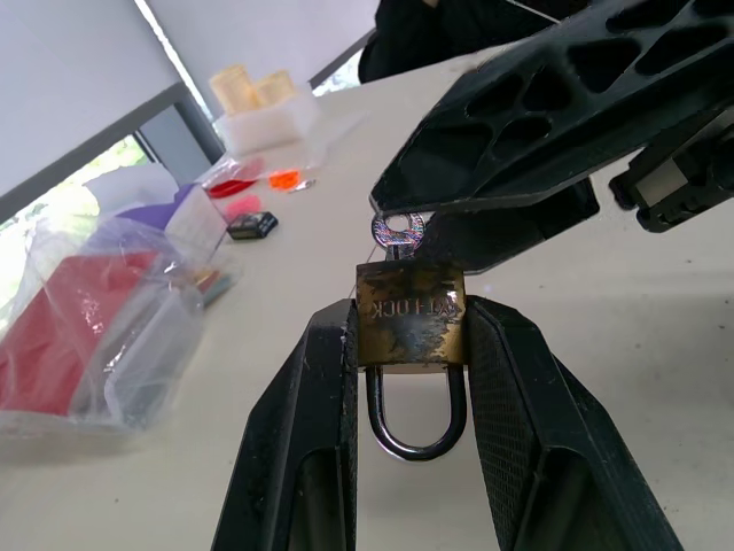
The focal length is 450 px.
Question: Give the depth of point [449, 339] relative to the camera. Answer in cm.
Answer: Estimated at 9.2 centimeters.

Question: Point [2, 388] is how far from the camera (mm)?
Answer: Somewhere near 248 millimeters.

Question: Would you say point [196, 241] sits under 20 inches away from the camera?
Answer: Yes.

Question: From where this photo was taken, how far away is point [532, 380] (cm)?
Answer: That's 6.6 centimeters.

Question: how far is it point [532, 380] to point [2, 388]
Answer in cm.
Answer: Straight line: 29.5 centimeters.

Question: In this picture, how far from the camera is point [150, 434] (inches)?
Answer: It's roughly 10.1 inches from the lens.

